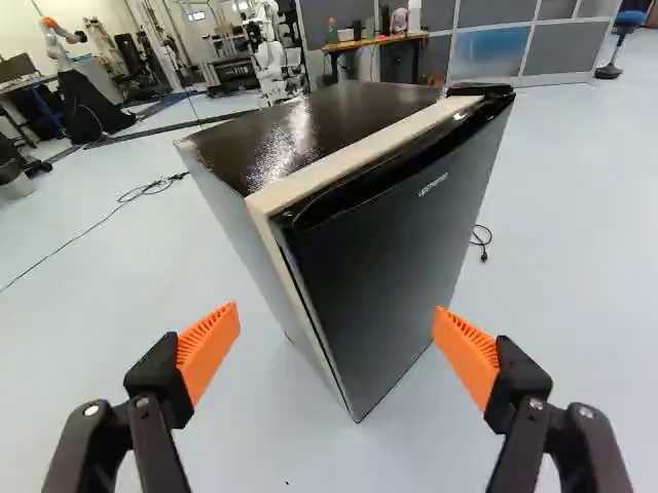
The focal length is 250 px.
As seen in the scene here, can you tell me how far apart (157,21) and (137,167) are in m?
4.957

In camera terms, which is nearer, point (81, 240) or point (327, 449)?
point (327, 449)

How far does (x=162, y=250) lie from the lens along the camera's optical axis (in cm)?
155.9

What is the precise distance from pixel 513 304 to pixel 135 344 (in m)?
1.650

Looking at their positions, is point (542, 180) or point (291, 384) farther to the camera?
point (542, 180)

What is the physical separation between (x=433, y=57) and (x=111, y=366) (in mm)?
4050

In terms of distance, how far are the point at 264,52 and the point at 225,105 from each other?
8.235 feet

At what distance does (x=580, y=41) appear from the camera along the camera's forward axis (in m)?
2.712

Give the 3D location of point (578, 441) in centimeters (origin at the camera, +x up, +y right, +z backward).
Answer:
(-7.2, 9.4, -9.2)

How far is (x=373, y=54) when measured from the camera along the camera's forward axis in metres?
2.859

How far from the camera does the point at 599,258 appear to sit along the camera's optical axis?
3.689 feet

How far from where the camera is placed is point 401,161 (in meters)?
0.315

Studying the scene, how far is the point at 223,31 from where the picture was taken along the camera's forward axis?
5111 mm

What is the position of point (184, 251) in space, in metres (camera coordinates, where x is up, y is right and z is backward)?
(0.038, -0.964, -1.524)

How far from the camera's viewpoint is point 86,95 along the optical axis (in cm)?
365.5

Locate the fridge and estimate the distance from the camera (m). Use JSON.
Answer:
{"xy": [396, 236], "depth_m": 0.366}

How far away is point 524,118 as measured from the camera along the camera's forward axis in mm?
2390

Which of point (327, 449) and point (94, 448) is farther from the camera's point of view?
point (327, 449)

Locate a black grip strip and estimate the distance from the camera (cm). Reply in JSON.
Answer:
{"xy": [386, 158], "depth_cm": 30.7}
